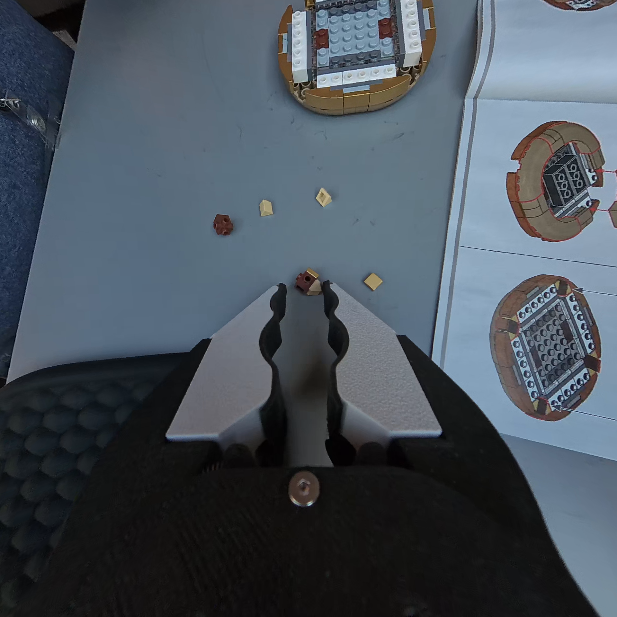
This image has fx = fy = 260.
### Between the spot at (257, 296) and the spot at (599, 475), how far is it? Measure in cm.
Around 19.3 cm

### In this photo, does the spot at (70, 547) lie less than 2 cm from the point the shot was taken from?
No

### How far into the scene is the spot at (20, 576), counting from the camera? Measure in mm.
Around 129 mm

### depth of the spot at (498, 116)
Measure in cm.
Around 16.0 cm

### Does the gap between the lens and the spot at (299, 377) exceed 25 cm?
No

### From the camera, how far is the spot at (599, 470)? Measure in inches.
Around 4.8 in

